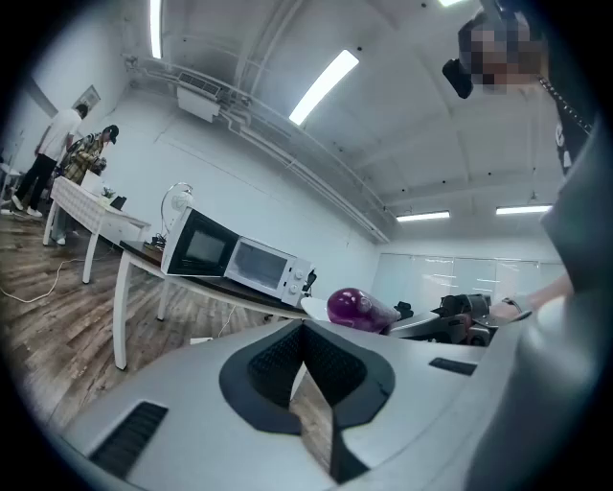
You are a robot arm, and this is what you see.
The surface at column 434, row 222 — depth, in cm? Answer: 326.9cm
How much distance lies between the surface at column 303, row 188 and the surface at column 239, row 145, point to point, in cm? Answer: 164.0cm
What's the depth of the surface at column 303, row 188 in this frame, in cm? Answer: 318.7cm
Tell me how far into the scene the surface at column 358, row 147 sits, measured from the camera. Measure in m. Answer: 2.672m
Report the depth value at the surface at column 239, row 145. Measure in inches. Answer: 95.5in
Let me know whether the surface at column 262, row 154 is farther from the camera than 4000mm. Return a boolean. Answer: False
